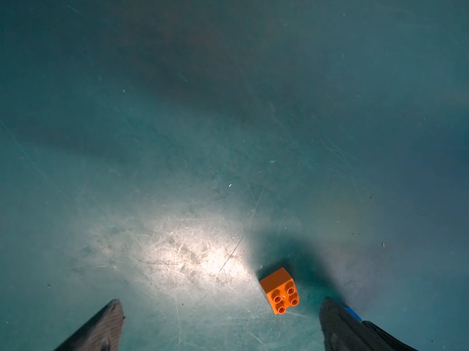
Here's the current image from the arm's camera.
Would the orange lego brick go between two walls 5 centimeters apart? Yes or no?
Yes

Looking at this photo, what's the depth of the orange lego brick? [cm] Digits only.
20.4

